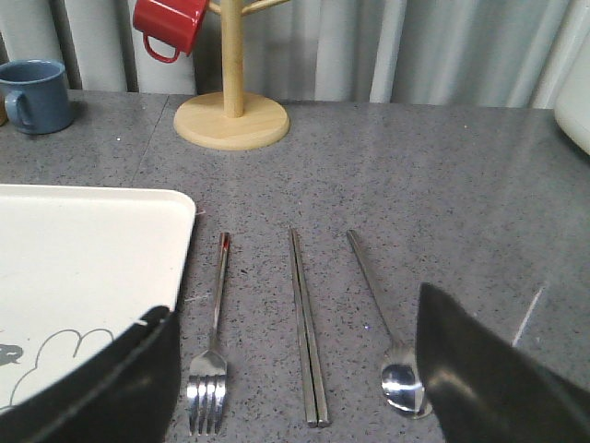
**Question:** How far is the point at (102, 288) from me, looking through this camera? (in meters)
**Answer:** 0.359 m

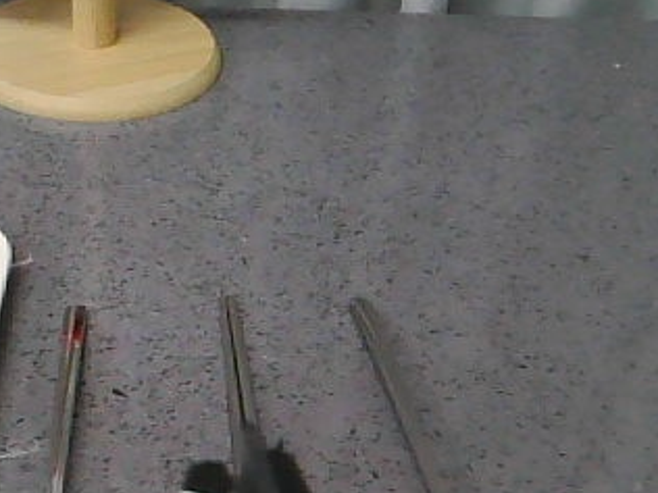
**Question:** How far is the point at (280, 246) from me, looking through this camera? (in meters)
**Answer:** 0.466 m

